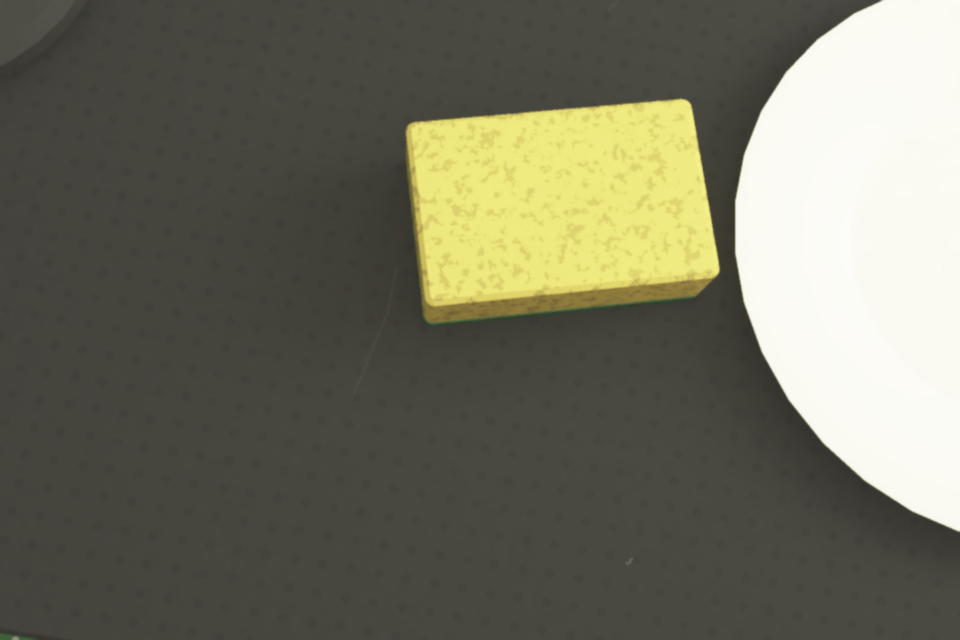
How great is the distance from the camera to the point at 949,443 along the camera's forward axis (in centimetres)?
44.5

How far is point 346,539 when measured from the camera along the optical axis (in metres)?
0.43

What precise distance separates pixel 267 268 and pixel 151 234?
4.8cm

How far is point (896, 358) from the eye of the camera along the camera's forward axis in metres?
0.46

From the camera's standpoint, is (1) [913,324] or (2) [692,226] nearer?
(2) [692,226]

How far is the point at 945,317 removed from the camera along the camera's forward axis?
0.46 metres

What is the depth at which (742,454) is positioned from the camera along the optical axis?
1.472ft

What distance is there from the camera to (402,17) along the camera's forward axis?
0.48 metres

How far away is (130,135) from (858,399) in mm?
307

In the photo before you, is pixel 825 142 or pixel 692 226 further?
pixel 825 142

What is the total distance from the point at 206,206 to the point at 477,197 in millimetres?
113

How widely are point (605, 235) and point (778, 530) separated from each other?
133 millimetres

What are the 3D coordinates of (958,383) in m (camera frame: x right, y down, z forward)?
(0.191, 0.025, 0.457)

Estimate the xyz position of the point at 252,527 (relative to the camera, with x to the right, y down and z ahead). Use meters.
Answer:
(-0.085, 0.078, 0.430)

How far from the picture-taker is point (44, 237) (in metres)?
0.45

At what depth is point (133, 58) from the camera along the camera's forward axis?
470mm

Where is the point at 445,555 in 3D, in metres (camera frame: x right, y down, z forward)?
(-0.013, 0.089, 0.432)

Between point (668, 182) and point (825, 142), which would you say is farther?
point (825, 142)

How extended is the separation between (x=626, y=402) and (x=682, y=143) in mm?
103

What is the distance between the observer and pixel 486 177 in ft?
1.41

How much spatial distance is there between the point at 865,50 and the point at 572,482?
8.61 inches
